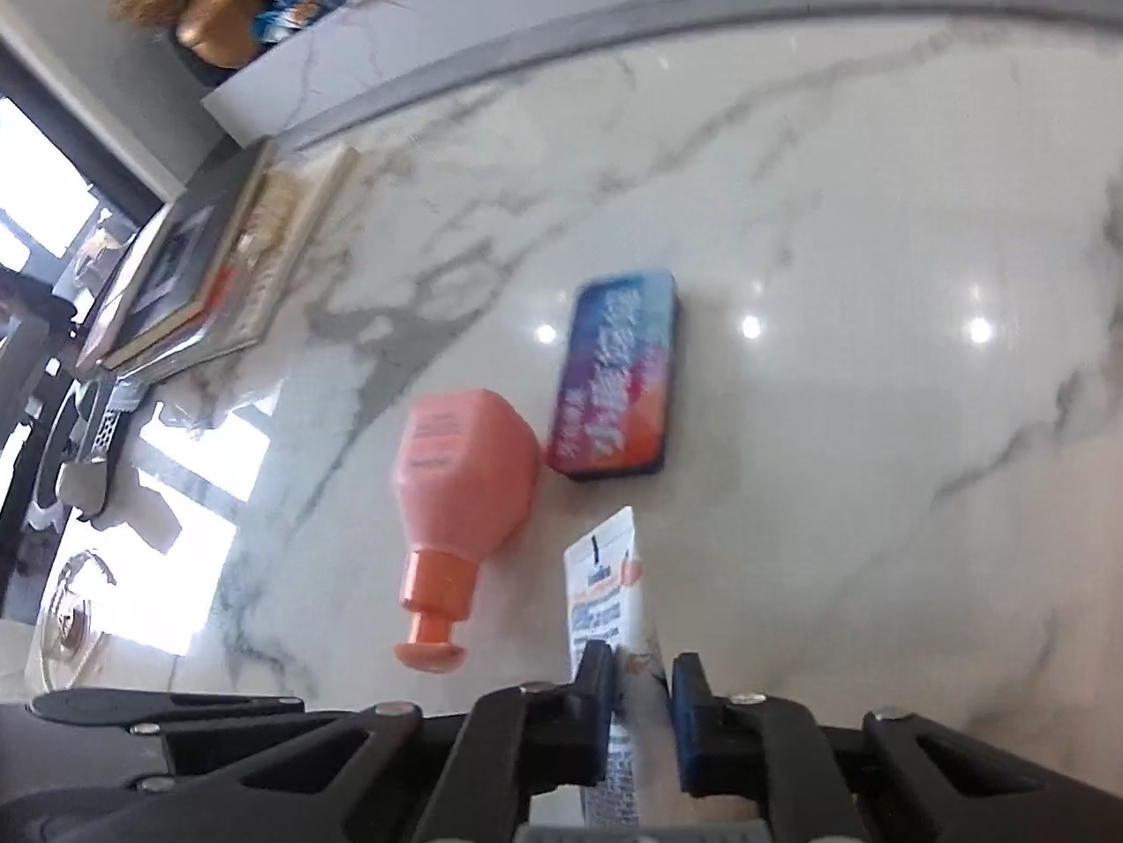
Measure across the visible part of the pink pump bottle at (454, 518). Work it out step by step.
Actual size ≈ 10.2 cm
Endpoints: (421, 669), (484, 389)
Size in the image = √((484 - 421)² + (669 - 389)²) = 287 px
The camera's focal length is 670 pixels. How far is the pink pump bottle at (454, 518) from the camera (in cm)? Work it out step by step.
Depth = focal length × actual size / size in the image = 670 × 10.2 / 287 = 23.8 cm
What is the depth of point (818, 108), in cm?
30.6
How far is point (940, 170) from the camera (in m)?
0.26
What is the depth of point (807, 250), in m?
0.27
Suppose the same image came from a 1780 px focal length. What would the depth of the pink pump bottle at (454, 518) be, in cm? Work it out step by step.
Depth = focal length × actual size / size in the image = 1780 × 10.2 / 287 = 63.3 cm
